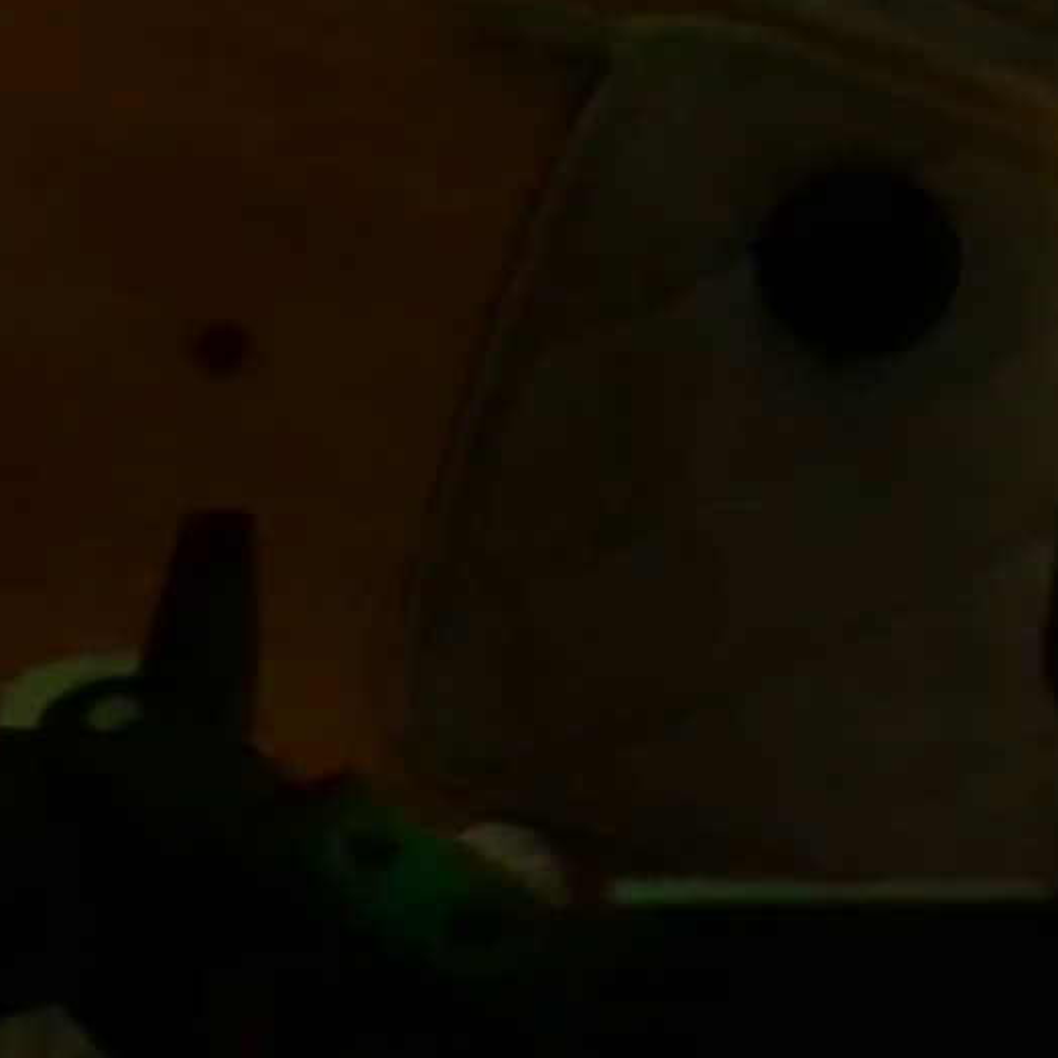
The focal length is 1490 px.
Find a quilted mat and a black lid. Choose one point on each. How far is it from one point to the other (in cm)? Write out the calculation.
Quilted mat: pixel (758, 602), depth ≈ 39.4 cm
Black lid: pixel (862, 260), depth ≈ 36.7 cm
Offset across the image ≈ 9.0 cm
Depth offset = 39.4 − 36.7 = 2.7 cm
Total distance = √(offset across the image² + depth offset²) = √(9.0² + 2.7²) = 9.4 cm
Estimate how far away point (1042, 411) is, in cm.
38.7
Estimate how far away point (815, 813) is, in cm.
41.1
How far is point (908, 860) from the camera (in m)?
0.42
